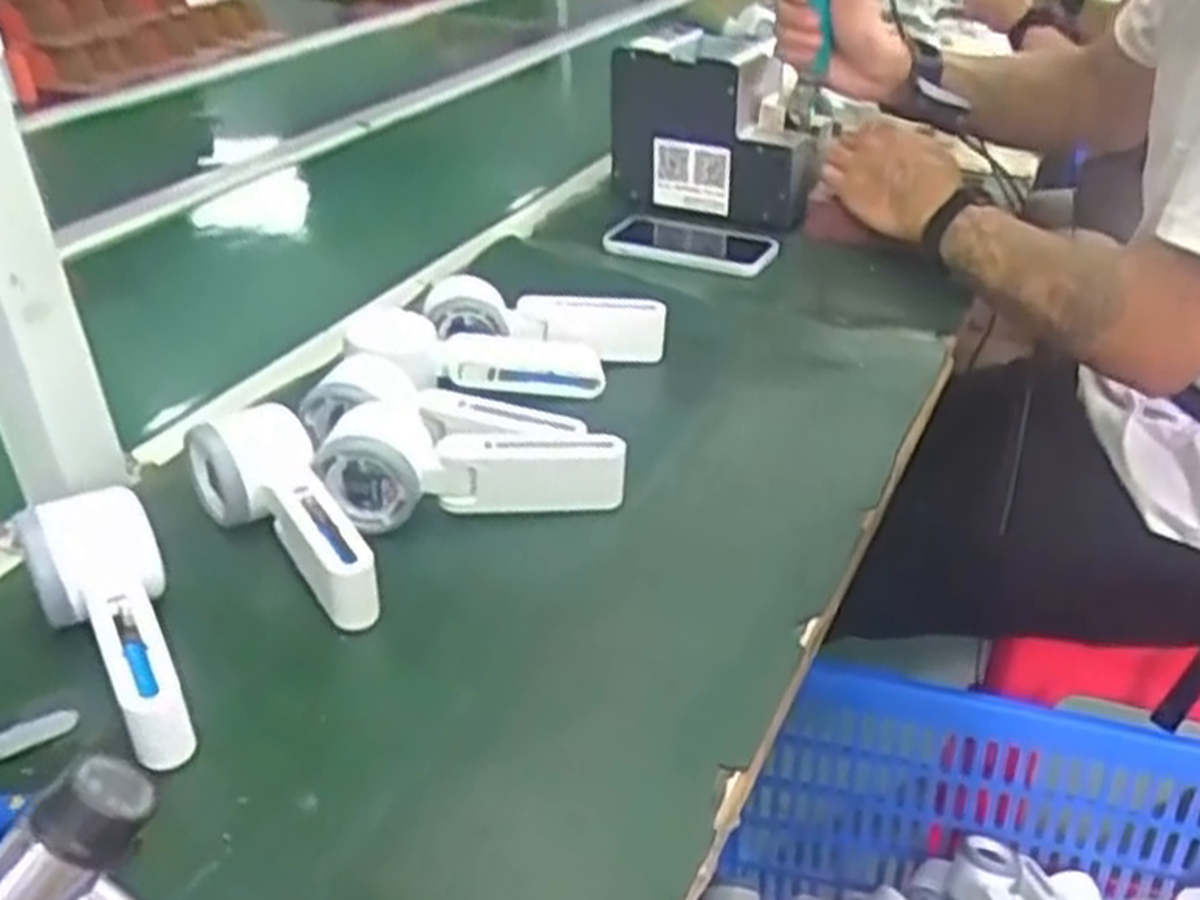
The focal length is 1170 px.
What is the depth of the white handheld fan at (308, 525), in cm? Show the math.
Opposite edges: (227, 414), (348, 633)
True size ≈ 13.1 cm
Apparent size = √((348 - 227)² + (633 - 414)²) = 250 px
Depth = focal length · true size / apparent size = 1170 · 13.1 / 250 = 61.3 cm
